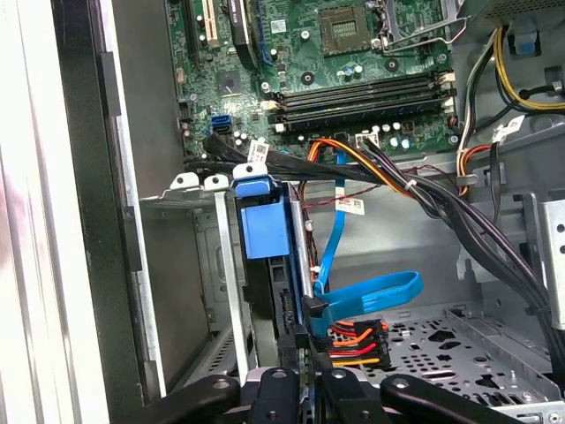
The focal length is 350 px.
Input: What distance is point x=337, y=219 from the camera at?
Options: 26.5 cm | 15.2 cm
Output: 26.5 cm
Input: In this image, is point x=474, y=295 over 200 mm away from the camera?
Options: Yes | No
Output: Yes
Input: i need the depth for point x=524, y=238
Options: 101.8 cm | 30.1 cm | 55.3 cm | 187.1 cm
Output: 30.1 cm
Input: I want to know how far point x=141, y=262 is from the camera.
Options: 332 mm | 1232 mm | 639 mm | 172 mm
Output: 172 mm
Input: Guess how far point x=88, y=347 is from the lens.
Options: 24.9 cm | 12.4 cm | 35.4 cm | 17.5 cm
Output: 35.4 cm
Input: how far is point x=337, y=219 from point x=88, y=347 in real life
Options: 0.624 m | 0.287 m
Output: 0.287 m
